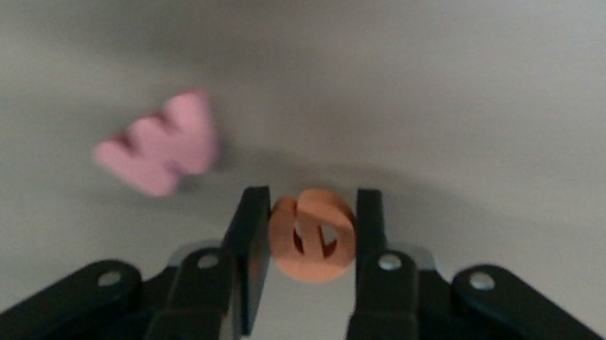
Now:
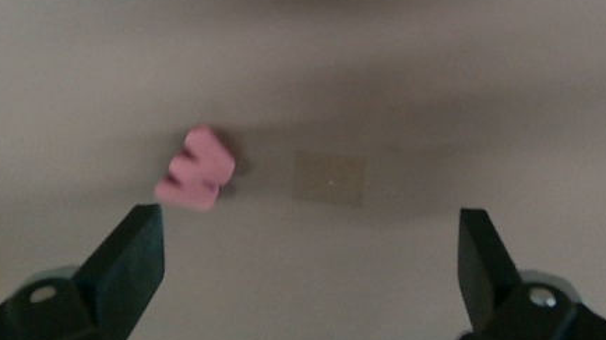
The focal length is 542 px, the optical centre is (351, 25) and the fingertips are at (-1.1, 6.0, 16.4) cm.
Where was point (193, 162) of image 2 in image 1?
[167, 131]
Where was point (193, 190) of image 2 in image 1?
[150, 167]
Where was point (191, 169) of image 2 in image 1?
[162, 140]
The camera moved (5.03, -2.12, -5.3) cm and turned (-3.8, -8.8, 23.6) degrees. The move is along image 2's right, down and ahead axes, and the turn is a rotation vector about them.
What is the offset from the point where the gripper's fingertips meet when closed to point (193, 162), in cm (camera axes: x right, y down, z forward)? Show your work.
Same point in image 1: (167, 131)
Lens distortion: small
With the camera's turn undone = (167, 131) rotated by (3.8, 8.8, -23.6) degrees = (303, 137)
Disparity in x = 303 - 193 = 110 px
Pixels from centre = 303 - 351 = -48 px
Depth = (focal length * move right - pixels from centre * move ahead) / disparity = (542 * 5.03 - (-48) * (-5.3)) / 110 = (2726.26 - 254.4) / 110 = 2471.86 / 110 = 22.5 cm
Right of the camera = (x - centre x) * depth / focal length = (193 - 351) * 22.5 / 542 = -6.6 cm
Down from the camera = (y - centre y) * depth / focal length = (162 - 25) * 22.5 / 542 = 5.7 cm
Offset = (right, down, depth) - fingertips = (-6.6, 5.7, 22.5) - (-1.1, 6.0, 16.4) = (-5.5, -0.3, 6.1) cm
Would closing now pinch that exact spot? no
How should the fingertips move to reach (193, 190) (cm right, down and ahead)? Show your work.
Same point in image 1: (150, 167)
Lens distortion: small
With the camera's turn undone = (150, 167) rotated by (3.8, 8.8, -23.6) degrees = (302, 174)
Disparity in x = 302 - 193 = 109 px
Pixels from centre = 302 - 351 = -49 px
Depth = (focal length * move right - pixels from centre * move ahead) / disparity = (542 * 5.03 - (-49) * (-5.3)) / 109 = (2726.26 - 259.7) / 109 = 2466.56 / 109 = 22.6 cm
Right of the camera = (x - centre x) * depth / focal length = (193 - 351) * 22.6 / 542 = -6.6 cm
Down from the camera = (y - centre y) * depth / focal length = (190 - 25) * 22.6 / 542 = 6.9 cm
Offset = (right, down, depth) - fingertips = (-6.6, 6.9, 22.6) - (-1.1, 6.0, 16.4) = (-5.5, 0.9, 6.2) cm
Would closing now pinch that exact spot? no
